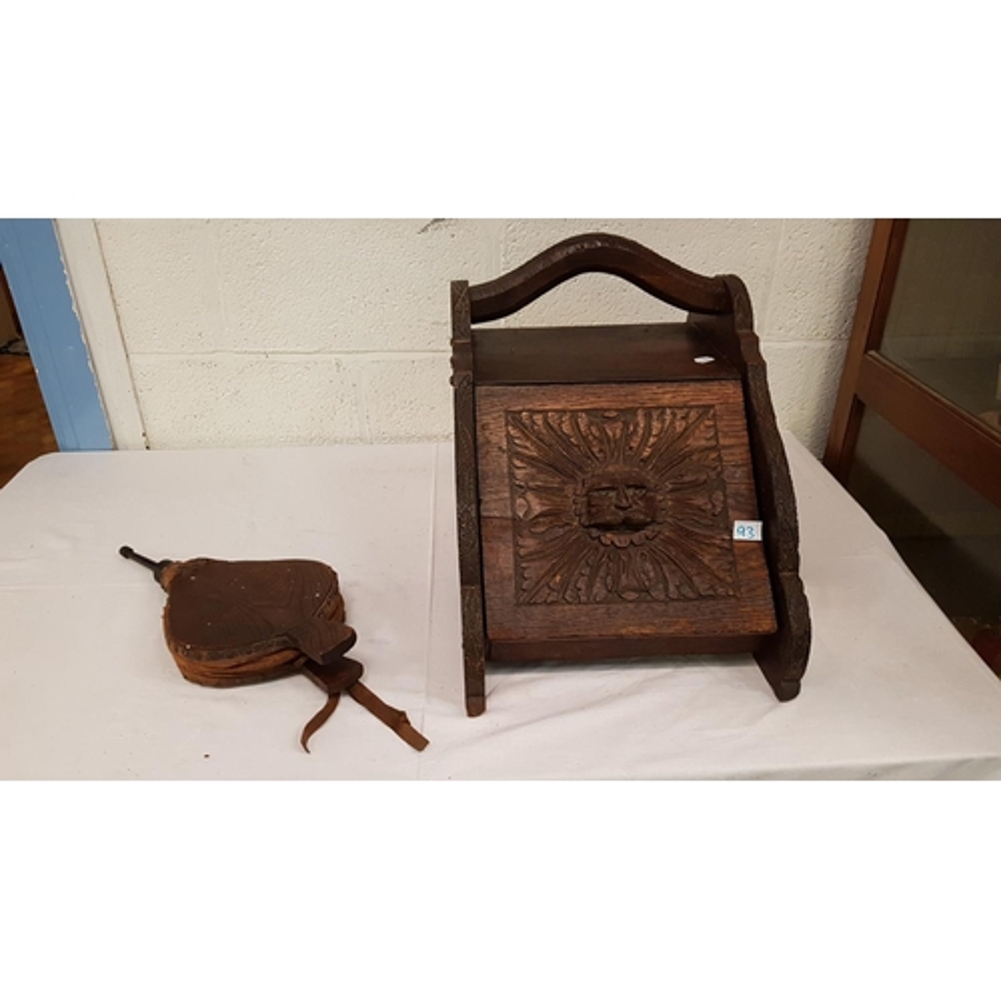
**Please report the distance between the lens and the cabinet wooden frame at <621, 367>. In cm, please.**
116.6 cm

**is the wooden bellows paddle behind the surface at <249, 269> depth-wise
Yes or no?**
no

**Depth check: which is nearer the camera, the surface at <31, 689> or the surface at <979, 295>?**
the surface at <31, 689>

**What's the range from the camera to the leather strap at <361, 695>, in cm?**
112.0 cm

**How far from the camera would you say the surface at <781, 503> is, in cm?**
109.0 cm

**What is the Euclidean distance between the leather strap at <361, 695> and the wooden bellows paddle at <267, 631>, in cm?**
10.6 cm

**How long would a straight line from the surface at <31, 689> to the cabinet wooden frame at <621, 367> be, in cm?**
62.2 cm

